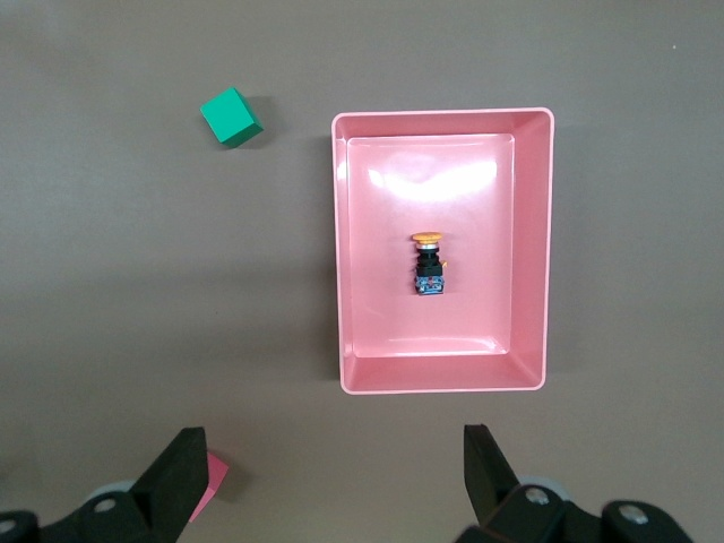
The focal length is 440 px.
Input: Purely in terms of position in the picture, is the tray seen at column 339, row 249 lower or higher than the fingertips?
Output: Higher
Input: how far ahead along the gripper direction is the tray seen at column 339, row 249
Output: 35.8 cm
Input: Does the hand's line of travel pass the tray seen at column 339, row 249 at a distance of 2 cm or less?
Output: Nope
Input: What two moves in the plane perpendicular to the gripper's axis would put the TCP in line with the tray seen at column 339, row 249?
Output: Left by 1.5 cm / up by 4.7 cm
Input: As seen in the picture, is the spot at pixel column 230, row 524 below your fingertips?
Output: Yep
